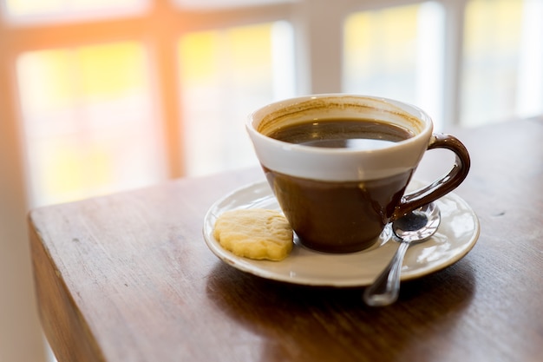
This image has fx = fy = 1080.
Pick the larger object: the white saucer at (354, 262) or the cookie at (254, 233). Reply in plain English. Probably the white saucer.
How far should the jaws open to grab the coffee cup at (348, 165)? Reply in plain English. 11.2 cm
